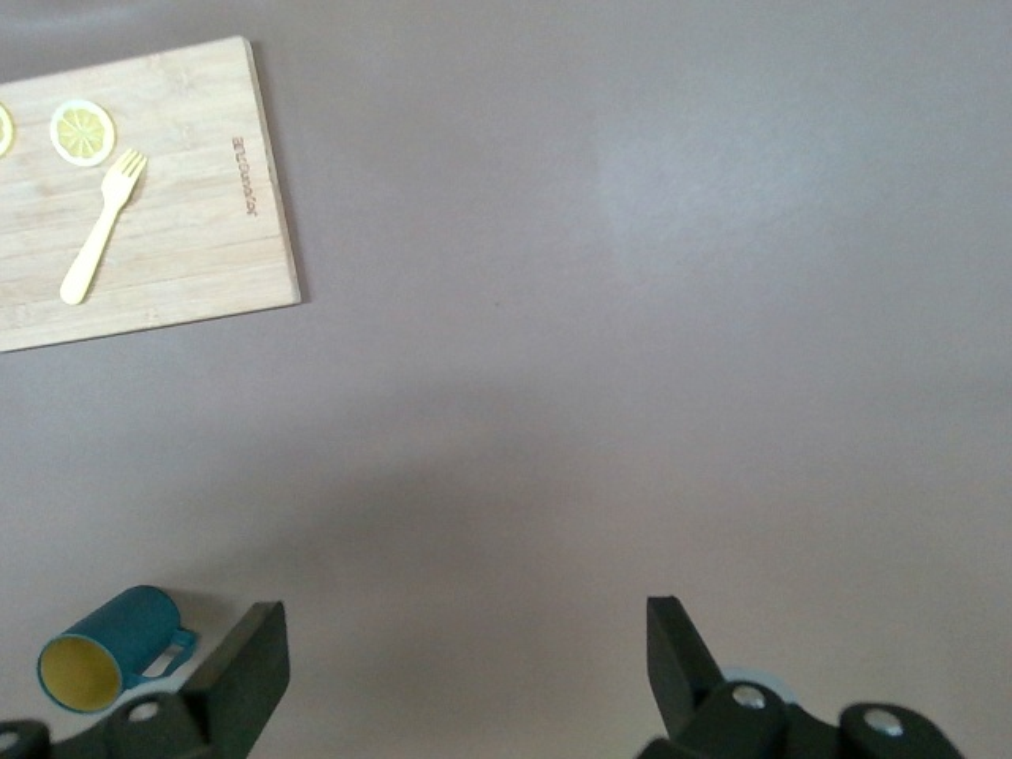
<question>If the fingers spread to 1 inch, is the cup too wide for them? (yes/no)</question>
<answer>Yes.</answer>
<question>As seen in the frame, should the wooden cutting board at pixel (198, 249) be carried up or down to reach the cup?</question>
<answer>Down.</answer>
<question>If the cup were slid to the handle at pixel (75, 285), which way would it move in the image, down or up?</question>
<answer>Up.</answer>
